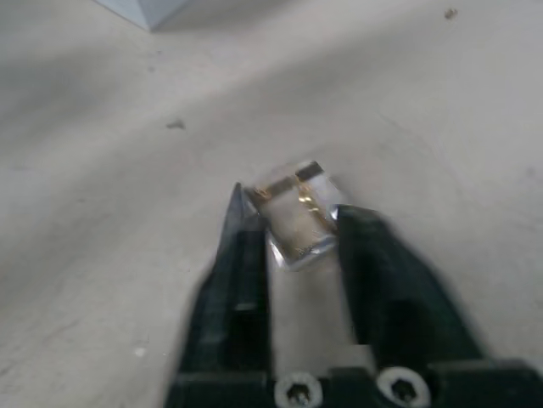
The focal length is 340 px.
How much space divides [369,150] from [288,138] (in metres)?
0.035

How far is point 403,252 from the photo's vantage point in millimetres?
73

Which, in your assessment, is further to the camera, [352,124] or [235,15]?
[235,15]

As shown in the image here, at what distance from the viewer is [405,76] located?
160mm

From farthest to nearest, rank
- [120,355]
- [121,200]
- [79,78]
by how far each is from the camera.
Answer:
[79,78] → [121,200] → [120,355]

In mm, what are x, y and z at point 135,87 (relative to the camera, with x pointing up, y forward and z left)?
(56, 162, 64)

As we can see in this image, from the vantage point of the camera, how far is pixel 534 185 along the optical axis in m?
0.132

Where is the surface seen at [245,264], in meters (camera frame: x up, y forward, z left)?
(-0.013, 0.070, 0.005)

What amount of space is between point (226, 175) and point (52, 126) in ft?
0.284

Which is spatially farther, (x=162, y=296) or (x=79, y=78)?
(x=79, y=78)

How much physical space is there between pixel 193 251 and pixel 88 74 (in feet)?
0.373

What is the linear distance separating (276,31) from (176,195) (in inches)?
4.22

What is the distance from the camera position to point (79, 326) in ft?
0.366

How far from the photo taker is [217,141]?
14.5 centimetres

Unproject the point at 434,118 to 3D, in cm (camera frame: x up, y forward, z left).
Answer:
(3.8, 14.8, -7.5)

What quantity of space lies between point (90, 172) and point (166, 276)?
0.058m

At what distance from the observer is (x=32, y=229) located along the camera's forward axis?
12.8 centimetres

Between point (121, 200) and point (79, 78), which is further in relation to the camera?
point (79, 78)

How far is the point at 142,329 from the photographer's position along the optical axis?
0.111 meters

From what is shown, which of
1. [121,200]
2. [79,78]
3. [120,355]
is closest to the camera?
[120,355]

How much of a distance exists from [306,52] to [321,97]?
3.2 centimetres

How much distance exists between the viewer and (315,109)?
0.151 m

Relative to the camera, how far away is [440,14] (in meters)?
0.181
